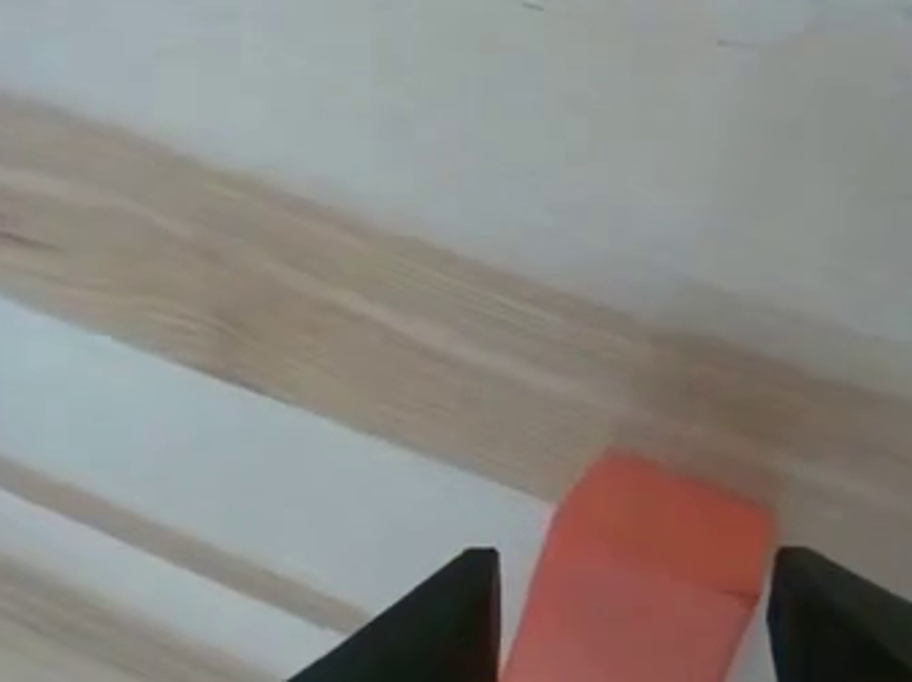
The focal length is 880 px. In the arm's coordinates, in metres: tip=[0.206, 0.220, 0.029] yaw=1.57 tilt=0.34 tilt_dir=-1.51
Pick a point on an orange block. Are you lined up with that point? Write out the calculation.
Orange block: pixel (648, 577)
Spot straight below the gripper: (650, 565)
Gap right in the picture ≈ 0.000 m
Gap up in the picture ≈ -0.001 m
Picture right, in the arm's axes = (cos(yaw), sin(yaw)) = (cos(1.57), sin(1.57)) = (0.001, 1.000)
Picture up, in the arm's axes = (-sin(yaw), cos(yaw)) = (-1.000, 0.001)
Move = gap right * picture right + gap up * picture up = 0.000 * (0.001, 1.000) + (-0.001) * (-1.000, 0.001) = (0.001, 0.000) m
Goal = tip + move = (0.206, 0.220) + (0.001, 0.000) = (0.207, 0.220) m
Length of the move = sqrt(0.001^2 + 0.000^2) = 0.001 m
Lined up (within 0.02 m)? 0.001 < 0.02, so yes
